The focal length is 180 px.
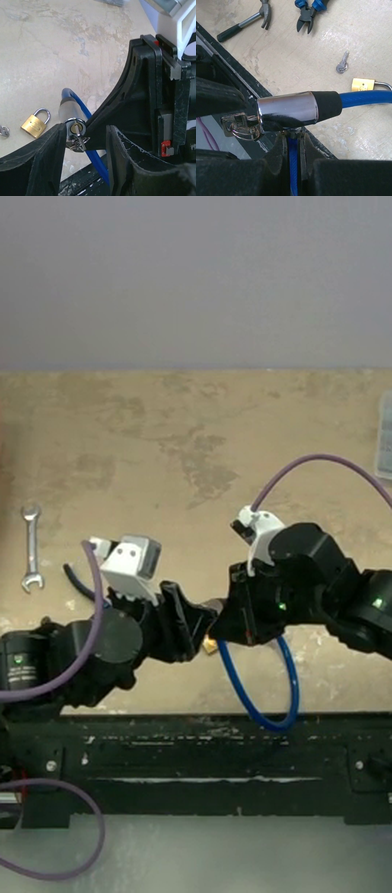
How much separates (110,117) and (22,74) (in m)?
0.257

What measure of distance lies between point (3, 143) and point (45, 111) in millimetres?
92

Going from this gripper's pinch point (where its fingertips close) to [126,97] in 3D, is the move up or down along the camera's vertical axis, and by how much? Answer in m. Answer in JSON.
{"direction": "up", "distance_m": 0.026}

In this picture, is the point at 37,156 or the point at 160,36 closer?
the point at 37,156

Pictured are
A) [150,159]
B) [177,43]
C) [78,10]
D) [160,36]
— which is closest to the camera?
[150,159]

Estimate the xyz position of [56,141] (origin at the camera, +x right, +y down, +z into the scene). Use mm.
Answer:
(-27, 28, 111)

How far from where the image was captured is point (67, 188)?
326 mm

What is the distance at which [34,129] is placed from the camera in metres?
0.318

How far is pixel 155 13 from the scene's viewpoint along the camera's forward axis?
70.8 centimetres

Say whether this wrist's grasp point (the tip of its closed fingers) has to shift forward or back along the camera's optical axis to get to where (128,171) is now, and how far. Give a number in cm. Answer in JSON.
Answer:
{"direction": "back", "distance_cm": 8.8}

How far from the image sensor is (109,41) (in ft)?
1.699

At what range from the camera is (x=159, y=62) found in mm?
126

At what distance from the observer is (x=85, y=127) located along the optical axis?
168 millimetres

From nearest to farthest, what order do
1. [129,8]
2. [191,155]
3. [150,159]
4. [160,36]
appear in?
[150,159]
[160,36]
[191,155]
[129,8]

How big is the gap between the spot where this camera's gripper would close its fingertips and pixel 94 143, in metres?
0.042

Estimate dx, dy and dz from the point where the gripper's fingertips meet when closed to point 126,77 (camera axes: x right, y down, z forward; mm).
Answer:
(37, -45, 20)

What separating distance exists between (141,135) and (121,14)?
0.529 metres

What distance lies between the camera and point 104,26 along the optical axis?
0.527m

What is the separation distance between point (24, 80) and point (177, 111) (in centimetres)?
30.2

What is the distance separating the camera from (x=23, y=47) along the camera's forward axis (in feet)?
1.217

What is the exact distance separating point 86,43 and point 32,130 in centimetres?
27.0

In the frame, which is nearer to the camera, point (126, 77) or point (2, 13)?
point (126, 77)

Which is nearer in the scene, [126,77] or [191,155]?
[126,77]

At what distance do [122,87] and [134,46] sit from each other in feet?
0.126

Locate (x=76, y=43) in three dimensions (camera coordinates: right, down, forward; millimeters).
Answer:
(-54, -141, 451)

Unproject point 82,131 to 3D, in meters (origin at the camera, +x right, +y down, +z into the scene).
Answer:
(-0.015, 0.032, 0.168)

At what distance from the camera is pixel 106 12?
55.1cm
